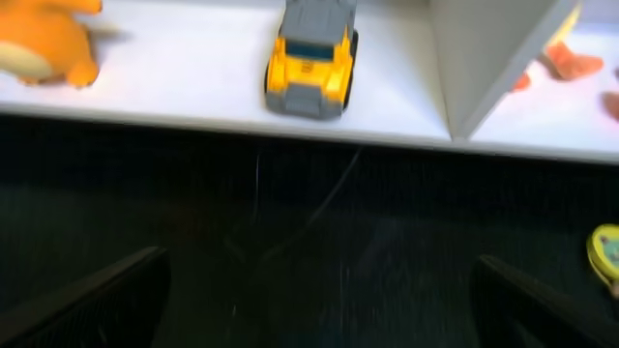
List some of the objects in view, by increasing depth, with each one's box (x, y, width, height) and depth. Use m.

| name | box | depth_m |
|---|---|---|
| yellow toy truck | [264, 0, 95, 120] | 0.206 |
| orange toy figure | [0, 0, 102, 88] | 0.211 |
| orange toy figure | [514, 2, 90, 89] | 0.259 |

